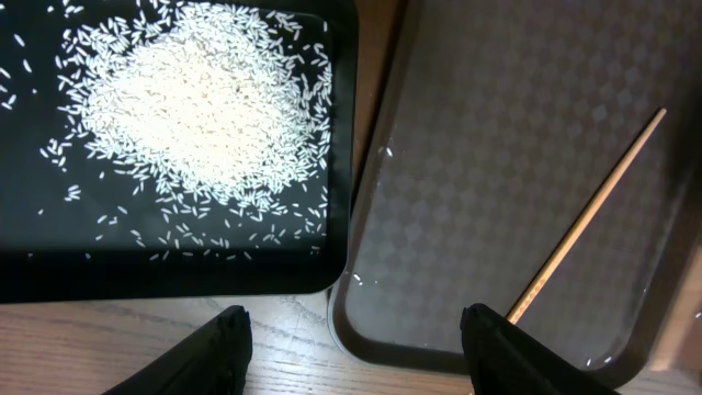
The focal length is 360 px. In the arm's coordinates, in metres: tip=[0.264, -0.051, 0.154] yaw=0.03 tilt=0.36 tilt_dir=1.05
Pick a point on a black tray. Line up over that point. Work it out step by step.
Black tray: at (47, 272)
Going straight down, the gripper lands at: (308, 211)
Gap right in the image ≈ -0.166 m
Gap up in the image ≈ -0.036 m
Image right, in the arm's axes = (cos(yaw), sin(yaw)) = (cos(0.03), sin(0.03)) = (1.000, 0.030)
Image up, in the arm's axes = (-sin(yaw), cos(yaw)) = (-0.030, 1.000)
Move = gap right × image right + gap up × image up = -0.166 × (1.000, 0.030) + (-0.036) × (-0.030, 1.000) = (-0.165, -0.041) m
Goal = tip + move = (0.264, -0.051) + (-0.165, -0.041) = (0.099, -0.092) m
Distance to move = √((-0.165)² + (-0.041)²) = 0.170 m
Already lined up (within 0.02 m)? 0.170 ≥ 0.02, so no
